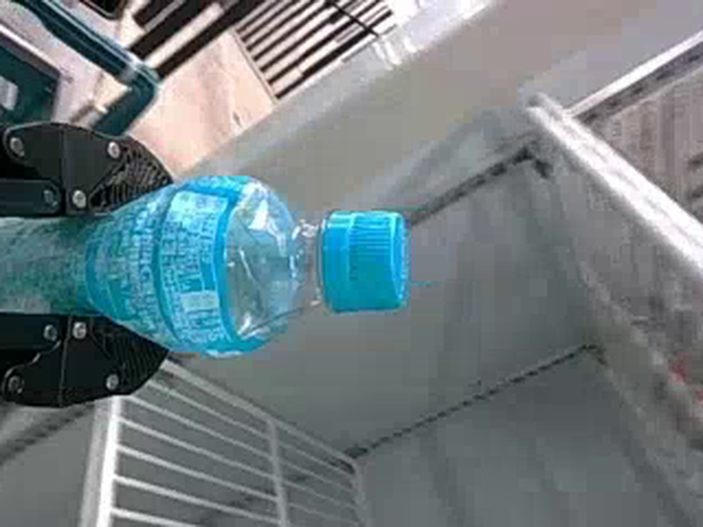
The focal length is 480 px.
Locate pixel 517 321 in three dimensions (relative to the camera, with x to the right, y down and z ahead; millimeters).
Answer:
(142, 50, 420)

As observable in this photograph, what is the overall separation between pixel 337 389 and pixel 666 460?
0.285m

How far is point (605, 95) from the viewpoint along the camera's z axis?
272 millimetres

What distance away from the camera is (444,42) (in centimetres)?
23.4

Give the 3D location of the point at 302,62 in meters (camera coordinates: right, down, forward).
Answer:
(-0.361, -1.450, 3.406)

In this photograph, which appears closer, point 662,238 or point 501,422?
point 662,238

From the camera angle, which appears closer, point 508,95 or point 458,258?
point 508,95

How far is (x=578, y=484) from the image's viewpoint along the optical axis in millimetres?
454

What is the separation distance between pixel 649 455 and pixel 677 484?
2.9 cm

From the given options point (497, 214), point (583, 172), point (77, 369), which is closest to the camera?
point (77, 369)

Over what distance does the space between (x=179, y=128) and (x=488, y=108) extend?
1336mm

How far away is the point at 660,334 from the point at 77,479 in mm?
485

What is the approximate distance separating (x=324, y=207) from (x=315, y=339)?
0.411 feet

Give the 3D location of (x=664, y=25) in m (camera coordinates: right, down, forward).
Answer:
(0.160, -0.123, 0.254)

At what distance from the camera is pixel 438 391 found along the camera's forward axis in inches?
18.86

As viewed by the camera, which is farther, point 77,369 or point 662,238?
point 662,238

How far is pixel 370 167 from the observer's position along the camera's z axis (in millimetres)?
269

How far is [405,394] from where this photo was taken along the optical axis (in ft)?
1.529

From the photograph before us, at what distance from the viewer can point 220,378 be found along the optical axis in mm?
371

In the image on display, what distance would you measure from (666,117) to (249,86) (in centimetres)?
259.7

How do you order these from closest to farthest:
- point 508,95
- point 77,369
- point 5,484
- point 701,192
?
point 77,369 < point 508,95 < point 701,192 < point 5,484

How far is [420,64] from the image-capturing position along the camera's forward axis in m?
0.238

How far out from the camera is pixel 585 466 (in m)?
0.458
